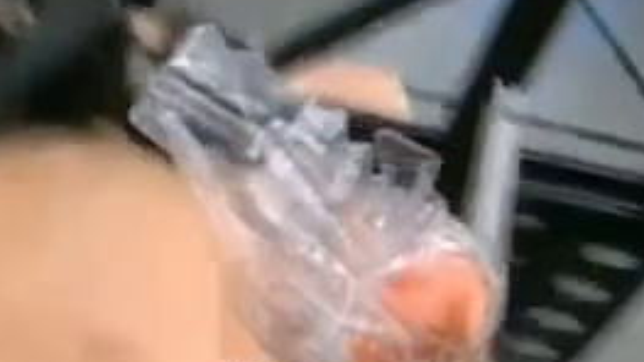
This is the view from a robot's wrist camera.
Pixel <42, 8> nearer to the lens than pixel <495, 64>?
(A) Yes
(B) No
(A) Yes
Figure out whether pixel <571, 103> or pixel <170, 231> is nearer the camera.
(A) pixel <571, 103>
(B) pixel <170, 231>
(B) pixel <170, 231>
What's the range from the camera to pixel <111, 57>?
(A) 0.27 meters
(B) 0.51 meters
(A) 0.27 meters
